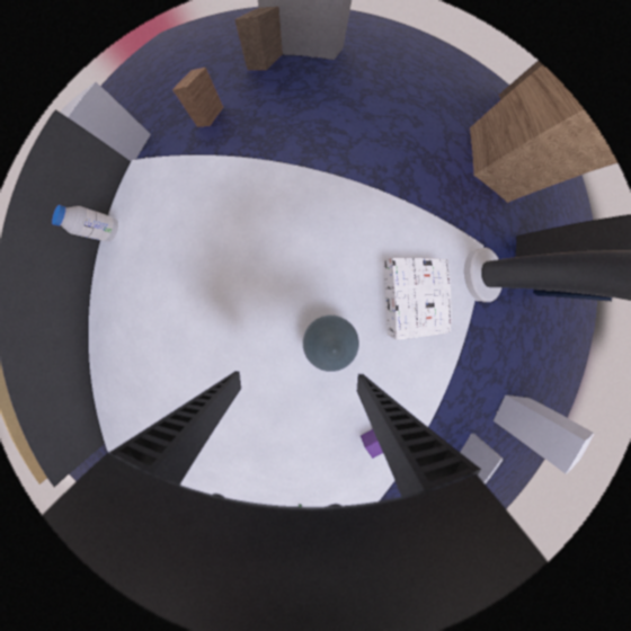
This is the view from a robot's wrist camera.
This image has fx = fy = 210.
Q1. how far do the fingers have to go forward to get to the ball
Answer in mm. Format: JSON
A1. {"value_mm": 44}

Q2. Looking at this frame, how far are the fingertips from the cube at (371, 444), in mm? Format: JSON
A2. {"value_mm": 190}

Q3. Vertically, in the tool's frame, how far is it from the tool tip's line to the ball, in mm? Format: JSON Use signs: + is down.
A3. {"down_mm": -24}

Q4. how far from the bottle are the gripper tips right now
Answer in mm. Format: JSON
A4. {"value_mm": 406}

